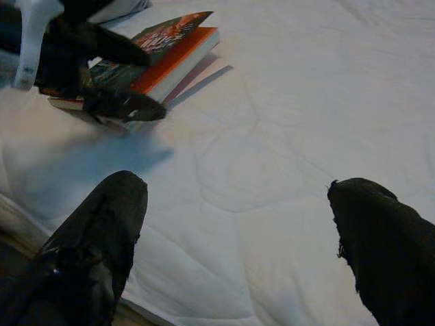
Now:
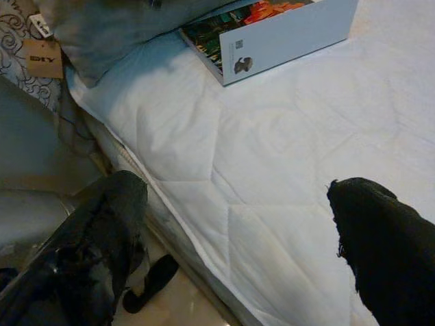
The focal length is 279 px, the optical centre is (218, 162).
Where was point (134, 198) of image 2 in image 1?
on the gripper
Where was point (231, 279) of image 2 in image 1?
[140, 300]
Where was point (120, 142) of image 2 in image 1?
out of view
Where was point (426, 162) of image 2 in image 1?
[281, 143]
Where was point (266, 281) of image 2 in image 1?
[172, 288]
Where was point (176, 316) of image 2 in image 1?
out of view
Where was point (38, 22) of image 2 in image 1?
out of view
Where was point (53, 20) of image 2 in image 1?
out of view
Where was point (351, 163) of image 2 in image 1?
[224, 157]
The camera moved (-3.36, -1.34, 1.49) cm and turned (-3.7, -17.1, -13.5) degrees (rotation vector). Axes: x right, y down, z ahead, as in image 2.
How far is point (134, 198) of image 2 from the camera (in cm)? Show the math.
Same point in image 1: it moves with the camera, so can't triangulate
Depth by eye ≈ 9.3 cm
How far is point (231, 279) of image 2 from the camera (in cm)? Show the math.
Same point in image 1: (140, 300)
Lens distortion: small
With the camera's turn undone = (140, 300) rotated by (3.7, 17.1, 13.5) degrees = (200, 261)
Shift in x = 200 - 231 = -31 px
Pixels from centre = 200 - 218 = -18 px
Depth = (focal length × move right - pixels from centre × move ahead) / shift = (279 × (-3.36) - (-18) × 1.49) / (-31) = (-937.44 - (-26.82)) / (-31) = -910.62 / (-31) = 29.4 cm
